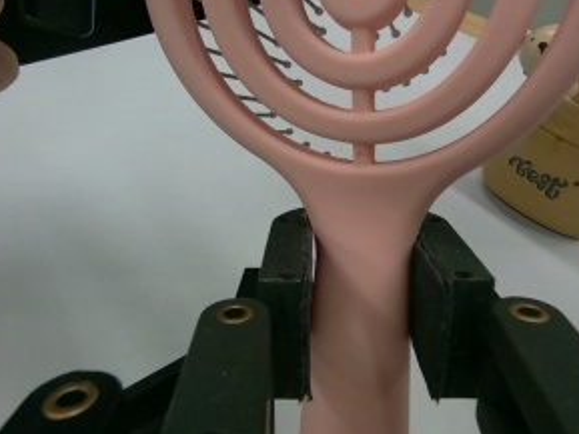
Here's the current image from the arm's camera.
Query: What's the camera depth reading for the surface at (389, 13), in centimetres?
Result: 7.4 cm.
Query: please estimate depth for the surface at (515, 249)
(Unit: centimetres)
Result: 23.4 cm.
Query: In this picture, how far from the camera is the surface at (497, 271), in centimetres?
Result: 22.4 cm.
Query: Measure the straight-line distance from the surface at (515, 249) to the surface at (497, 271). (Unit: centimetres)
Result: 2.1 cm.
